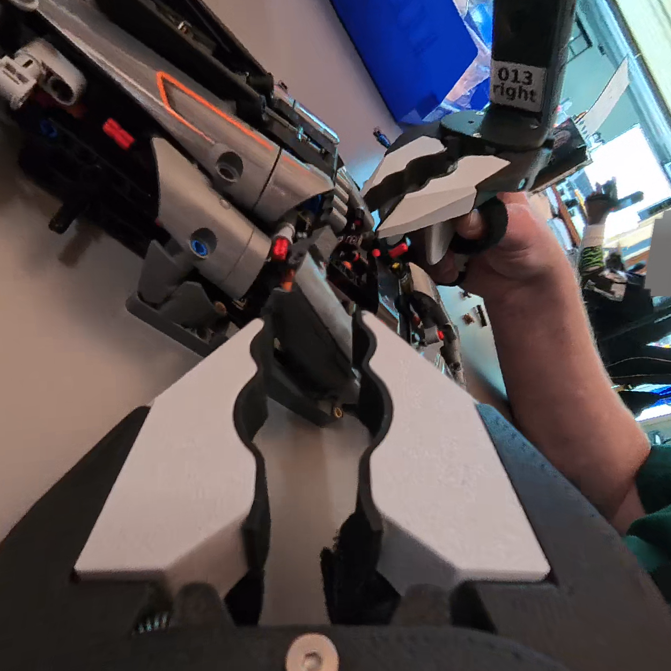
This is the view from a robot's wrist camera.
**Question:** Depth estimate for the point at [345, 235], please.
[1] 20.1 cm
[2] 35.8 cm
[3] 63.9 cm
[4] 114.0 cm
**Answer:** [1] 20.1 cm

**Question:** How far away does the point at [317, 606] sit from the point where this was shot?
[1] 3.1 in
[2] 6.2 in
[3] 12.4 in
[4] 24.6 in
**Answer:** [2] 6.2 in

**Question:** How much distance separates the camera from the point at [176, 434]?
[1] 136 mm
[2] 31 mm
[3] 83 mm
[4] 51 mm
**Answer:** [3] 83 mm

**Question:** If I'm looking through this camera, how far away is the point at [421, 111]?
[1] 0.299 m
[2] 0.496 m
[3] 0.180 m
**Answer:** [2] 0.496 m

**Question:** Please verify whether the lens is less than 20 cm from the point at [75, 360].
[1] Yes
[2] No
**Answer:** [1] Yes

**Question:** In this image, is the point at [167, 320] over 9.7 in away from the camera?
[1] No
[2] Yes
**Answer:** [1] No

